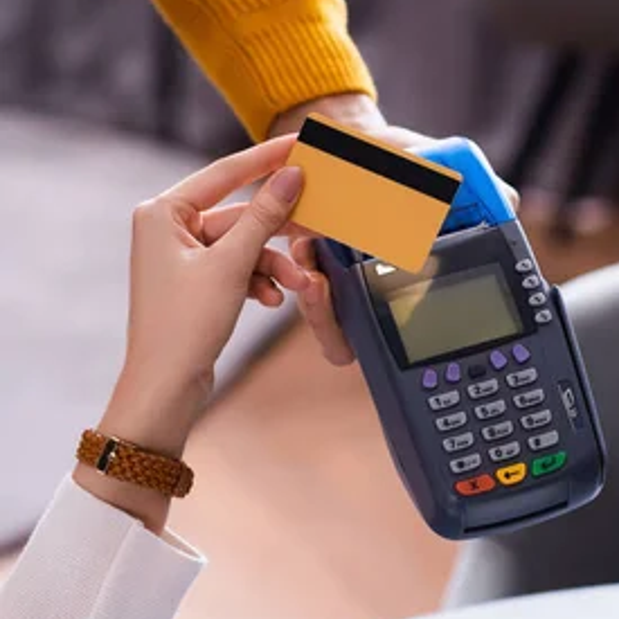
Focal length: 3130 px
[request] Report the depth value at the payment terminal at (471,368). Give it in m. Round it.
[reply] 1.64 meters
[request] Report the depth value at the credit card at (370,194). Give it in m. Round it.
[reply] 1.55 meters
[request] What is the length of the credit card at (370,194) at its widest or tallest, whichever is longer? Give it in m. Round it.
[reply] 0.08 meters
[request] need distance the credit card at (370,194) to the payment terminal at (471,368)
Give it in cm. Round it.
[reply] 13 centimeters
